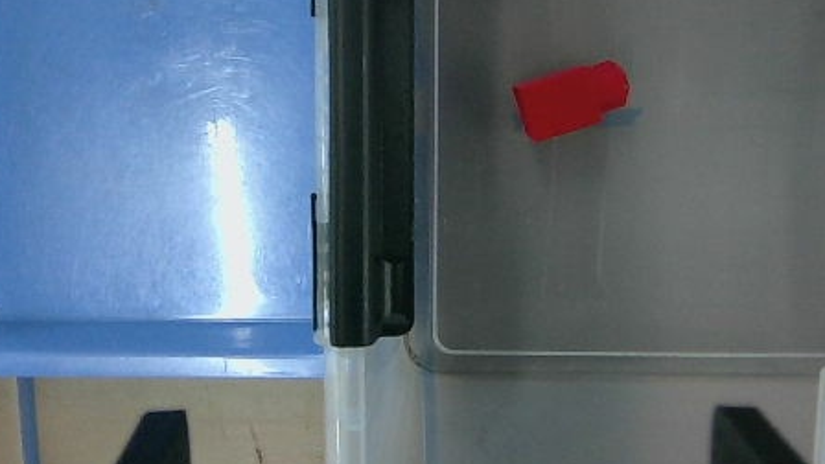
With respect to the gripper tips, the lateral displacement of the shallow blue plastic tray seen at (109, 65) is 173 millimetres left.
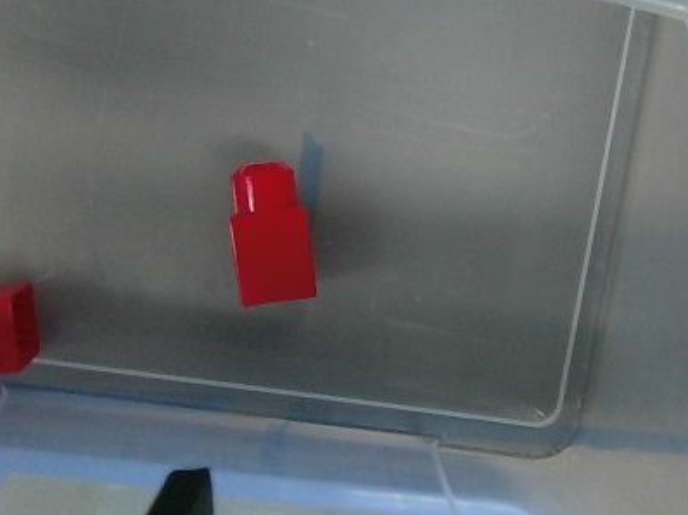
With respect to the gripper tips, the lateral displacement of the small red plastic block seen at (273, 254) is 63 millimetres left.
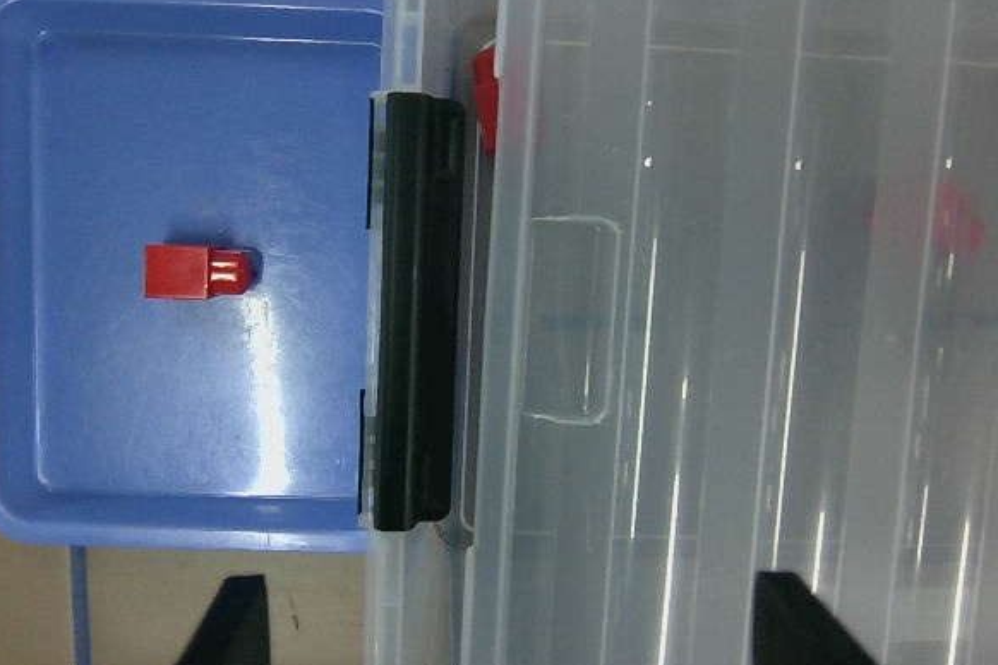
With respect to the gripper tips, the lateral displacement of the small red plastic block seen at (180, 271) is 169 millimetres left.
